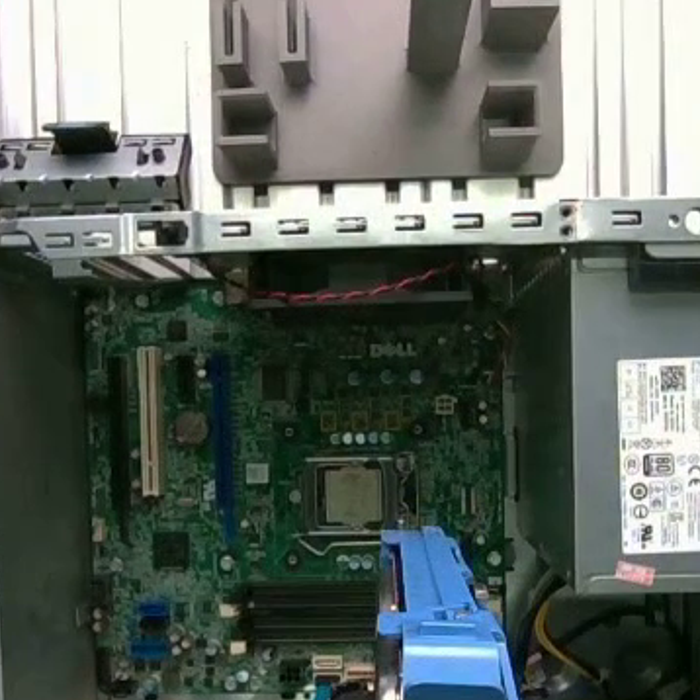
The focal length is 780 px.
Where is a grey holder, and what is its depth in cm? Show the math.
Location: (376, 63)
Edge pixels: (214, 65), (560, 65)
Apparent size = 560 - 214 = 346 px
True size ≈ 20.1 cm
Distance from the camera = focal length * true size / apparent size = 780 * 20.1 / 346 = 45.3 cm
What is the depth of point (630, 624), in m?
0.459
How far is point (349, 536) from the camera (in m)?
0.450
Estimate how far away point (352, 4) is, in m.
0.451
